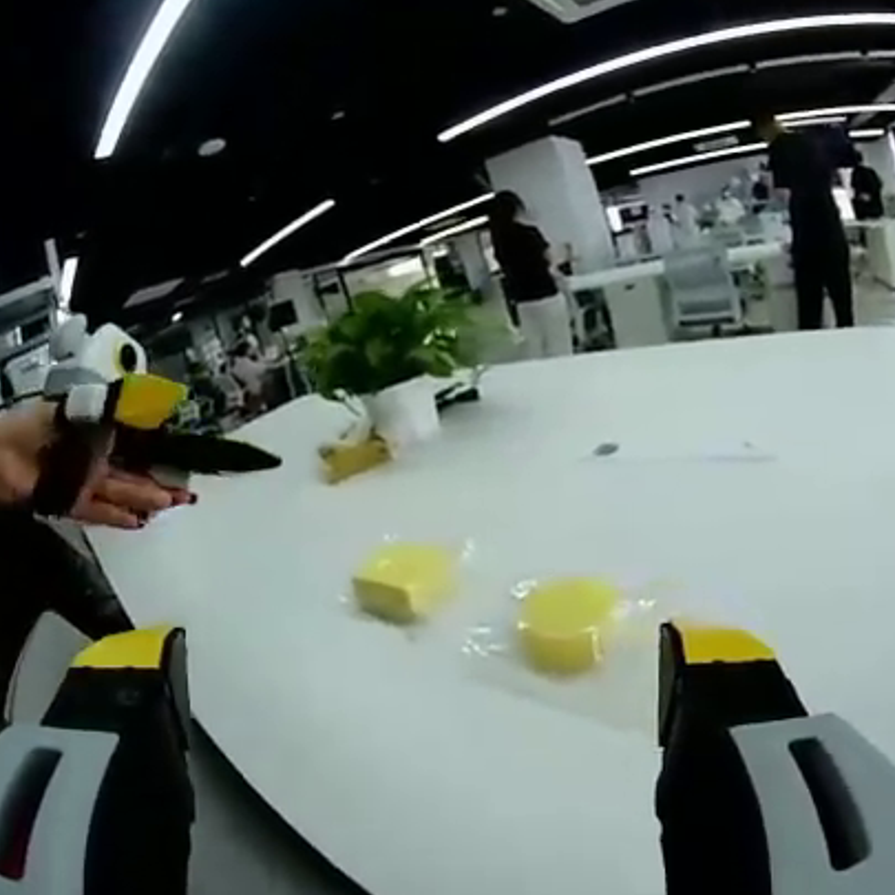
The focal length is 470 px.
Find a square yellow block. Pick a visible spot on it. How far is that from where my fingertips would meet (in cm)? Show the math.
Where the fingertips would meet: at (462, 617), depth ≈ 12.8 cm
Square yellow block: at (403, 577), depth ≈ 44.8 cm
Forward = object depth - fingertip depth = 44.8 - 12.8 = 32.0 cm
Right of the fingertips ≈ -3.2 cm
Down from the fingertips ≈ 9.5 cm
Total distance = √(forward² + right² + down²) = √(32.0² + (-3.2)² + 9.5²) = 33.5 cm
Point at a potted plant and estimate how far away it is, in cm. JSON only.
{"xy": [403, 359], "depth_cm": 90.0}
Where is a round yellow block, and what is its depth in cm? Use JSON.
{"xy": [566, 624], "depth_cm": 31.6}
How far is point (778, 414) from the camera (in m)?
0.54
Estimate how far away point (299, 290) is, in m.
6.04
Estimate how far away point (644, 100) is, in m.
4.22
